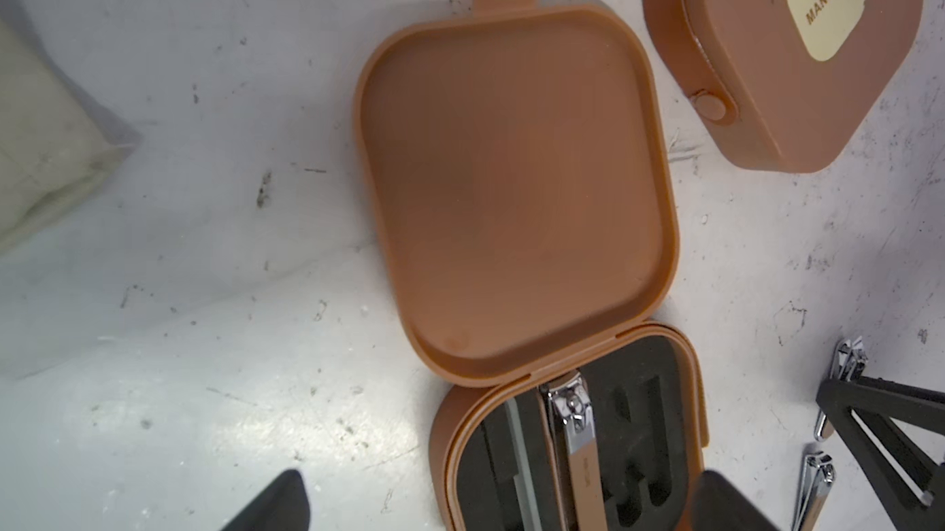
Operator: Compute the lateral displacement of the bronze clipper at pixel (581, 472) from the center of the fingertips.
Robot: Right 1.1 in.
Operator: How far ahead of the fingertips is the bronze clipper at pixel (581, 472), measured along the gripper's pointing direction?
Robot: 2.1 in.
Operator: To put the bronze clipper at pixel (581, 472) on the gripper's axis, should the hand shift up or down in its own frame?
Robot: Down.
